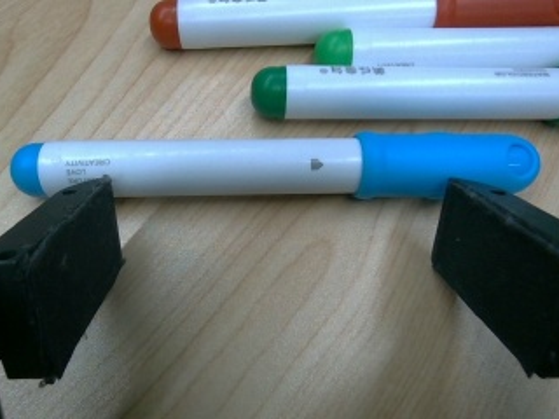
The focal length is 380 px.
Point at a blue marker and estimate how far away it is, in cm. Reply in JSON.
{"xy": [369, 166], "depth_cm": 9.3}
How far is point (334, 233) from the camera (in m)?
0.10
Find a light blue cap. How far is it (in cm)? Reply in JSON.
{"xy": [413, 161], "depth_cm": 9.4}
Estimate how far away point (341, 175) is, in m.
0.09
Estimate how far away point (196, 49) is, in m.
0.13
